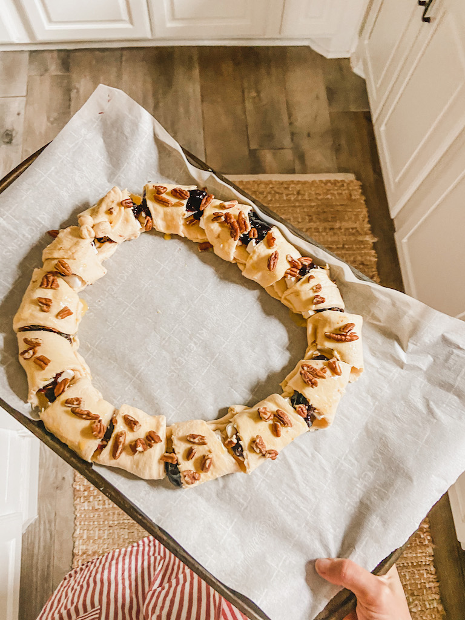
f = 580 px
Query: For my lab report, what is the width of the crescent dough wreath seen at column 191, row 436? Measure in mm. Format: JSON
Result: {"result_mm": 320}
Query: depth of the crescent dough wreath seen at column 191, row 436
Measure in mm. Format: JSON
Result: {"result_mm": 506}
